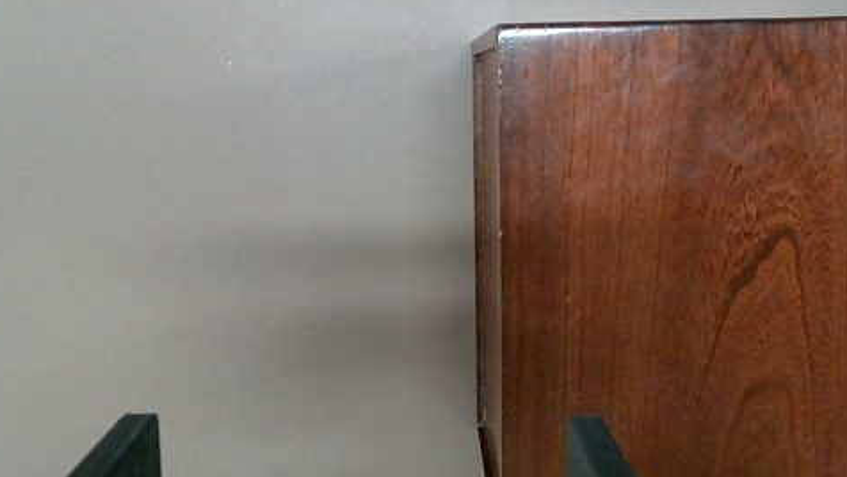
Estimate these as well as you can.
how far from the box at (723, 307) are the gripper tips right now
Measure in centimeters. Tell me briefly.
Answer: Around 28.6 cm, I'd say.
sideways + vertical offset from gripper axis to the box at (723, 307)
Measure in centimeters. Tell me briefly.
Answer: Go 18.5 cm right and 3.2 cm down.
